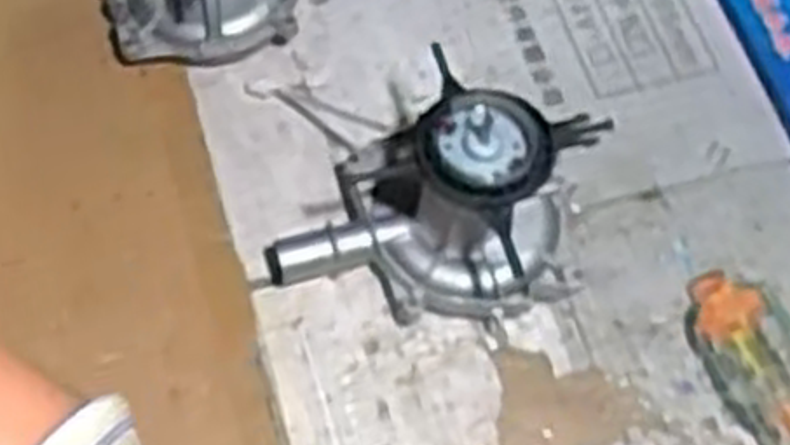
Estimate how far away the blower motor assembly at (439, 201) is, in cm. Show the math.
Endpoints: (268, 280), (613, 125)
Actual span: about 19.3 cm
Span in pixels = sqrt((613 - 268)^2 + (280 - 125)^2) = 378 px
Focal length: about 1260 px
Depth = focal length * actual span / span in pixels = 1260 * 19.3 / 378 = 64.3 cm
